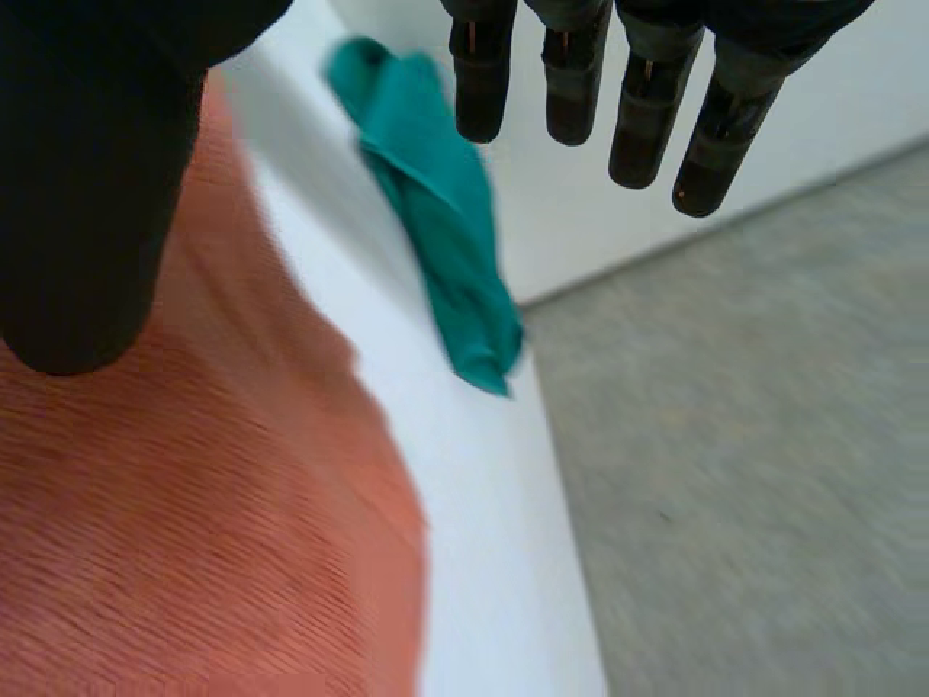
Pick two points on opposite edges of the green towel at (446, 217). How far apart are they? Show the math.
Actual span ≈ 30.8 cm
Edges: (369, 39), (512, 367)
Span in pixels = √((512 − 369)² + (367 − 39)²) = 358 px
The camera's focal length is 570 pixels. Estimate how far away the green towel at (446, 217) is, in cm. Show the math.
Distance from the camera = focal length × actual span / span in pixels = 570 × 30.8 / 358 = 49.0 cm
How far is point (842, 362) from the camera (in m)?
0.600
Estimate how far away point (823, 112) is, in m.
0.656
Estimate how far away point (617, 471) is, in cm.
64.9
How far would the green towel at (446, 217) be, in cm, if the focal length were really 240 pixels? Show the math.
Distance from the camera = focal length × actual span / span in pixels = 240 × 30.8 / 358 = 20.6 cm
